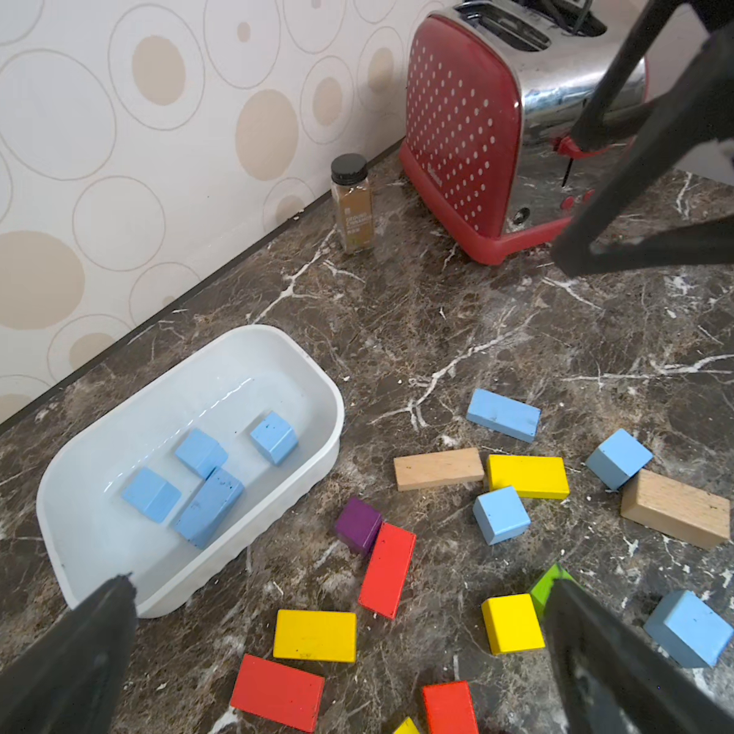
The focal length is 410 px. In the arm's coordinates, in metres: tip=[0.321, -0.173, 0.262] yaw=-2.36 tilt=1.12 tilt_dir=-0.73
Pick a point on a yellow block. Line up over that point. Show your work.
Yellow block: at (315, 635)
Spot straight below the gripper: (389, 666)
Offset right in the image ~ -0.052 m
Offset up in the image ~ 0.017 m
Image right, in the arm's axes = (cos(yaw), sin(yaw)) = (cos(-2.36), sin(-2.36)) = (-0.710, -0.704)
Image up, in the arm's axes = (-sin(yaw), cos(yaw)) = (0.704, -0.710)
Move = offset right * image right + offset up * image up = -0.052 * (-0.710, -0.704) + 0.017 * (0.704, -0.710) = (0.049, 0.025) m
Target = tip + move = (0.321, -0.173) + (0.049, 0.025) = (0.370, -0.148) m
Length of the move = sqrt(0.049**2 + 0.025**2) = 0.055 m
Already lined up (within 0.02 m)? 0.055 >= 0.02, so no
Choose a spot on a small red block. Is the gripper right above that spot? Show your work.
Small red block: at (278, 692)
Spot straight below the gripper: (389, 666)
Offset right in the image ~ -0.077 m
Offset up in the image ~ -0.014 m
Image right, in the arm's axes = (cos(yaw), sin(yaw)) = (cos(-2.36), sin(-2.36)) = (-0.710, -0.704)
Image up, in the arm's axes = (-sin(yaw), cos(yaw)) = (0.704, -0.710)
Move = offset right * image right + offset up * image up = -0.077 * (-0.710, -0.704) + (-0.014) * (0.704, -0.710) = (0.045, 0.064) m
Target = tip + move = (0.321, -0.173) + (0.045, 0.064) = (0.366, -0.109) m
Length of the move = sqrt(0.045**2 + 0.064**2) = 0.078 m
Lined up (within 0.02 m)? 0.078 >= 0.02, so no
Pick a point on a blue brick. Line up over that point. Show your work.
Blue brick: at (690, 630)
Spot straight below the gripper: (389, 666)
Offset right in the image ~ 0.197 m
Offset up in the image ~ 0.013 m
Image right, in the arm's axes = (cos(yaw), sin(yaw)) = (cos(-2.36), sin(-2.36)) = (-0.710, -0.704)
Image up, in the arm's axes = (-sin(yaw), cos(yaw)) = (0.704, -0.710)
Move = offset right * image right + offset up * image up = 0.197 * (-0.710, -0.704) + 0.013 * (0.704, -0.710) = (-0.131, -0.148) m
Target = tip + move = (0.321, -0.173) + (-0.131, -0.148) = (0.190, -0.321) m
Length of the move = sqrt((-0.131)**2 + (-0.148)**2) = 0.198 m
Already lined up (within 0.02 m)? 0.198 >= 0.02, so no
